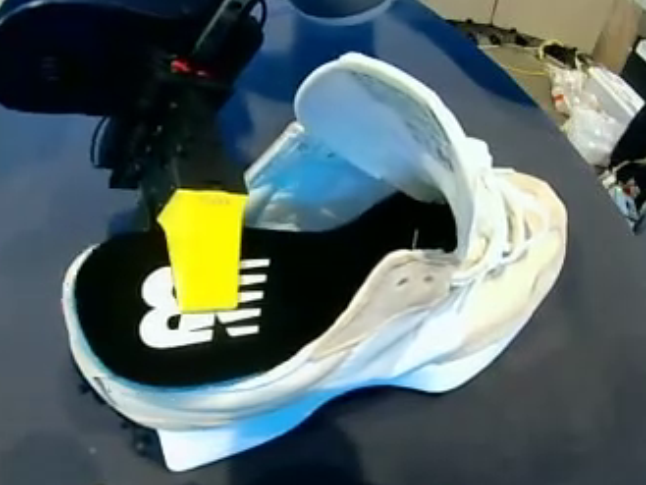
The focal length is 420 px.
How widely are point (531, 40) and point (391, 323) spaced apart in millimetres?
2836

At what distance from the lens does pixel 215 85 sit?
0.16 m

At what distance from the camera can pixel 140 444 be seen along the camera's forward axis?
19.0cm

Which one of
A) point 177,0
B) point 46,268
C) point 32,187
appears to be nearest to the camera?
point 177,0

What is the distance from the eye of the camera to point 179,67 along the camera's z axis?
5.83 inches

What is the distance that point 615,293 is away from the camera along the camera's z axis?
0.27 m

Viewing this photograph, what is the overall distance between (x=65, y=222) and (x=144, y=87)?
187mm

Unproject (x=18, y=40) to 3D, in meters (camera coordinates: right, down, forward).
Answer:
(-0.112, -0.090, 0.118)

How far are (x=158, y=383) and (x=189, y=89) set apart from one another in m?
0.11

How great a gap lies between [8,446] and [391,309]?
0.779ft

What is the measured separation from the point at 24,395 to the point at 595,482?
1.214ft

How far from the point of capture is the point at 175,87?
0.15 meters

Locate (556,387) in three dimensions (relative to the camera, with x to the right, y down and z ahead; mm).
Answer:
(153, 82, 224)

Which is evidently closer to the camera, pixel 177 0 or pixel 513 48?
pixel 177 0

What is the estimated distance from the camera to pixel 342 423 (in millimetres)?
206

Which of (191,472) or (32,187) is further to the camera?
(32,187)

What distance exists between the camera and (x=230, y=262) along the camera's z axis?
5.34 inches

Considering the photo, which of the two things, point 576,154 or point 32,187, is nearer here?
point 32,187

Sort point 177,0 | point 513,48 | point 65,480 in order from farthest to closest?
point 513,48, point 65,480, point 177,0

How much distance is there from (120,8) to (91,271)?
4.12 inches

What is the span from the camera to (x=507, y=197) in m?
0.20

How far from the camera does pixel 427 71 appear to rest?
42.5 cm

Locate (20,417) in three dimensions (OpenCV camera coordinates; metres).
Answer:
(-0.186, 0.100, 0.190)
